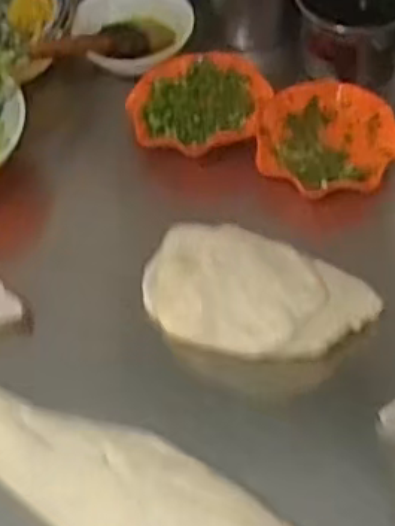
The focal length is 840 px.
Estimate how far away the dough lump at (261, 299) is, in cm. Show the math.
Opposite edges: (149, 260), (361, 330)
Actual span ≈ 20.3 cm
Span in the image = sqrt((361 - 149)^2 + (330 - 260)^2) = 223 px
Distance = focal length * actual span / span in the image = 840 * 20.3 / 223 = 76.5 cm
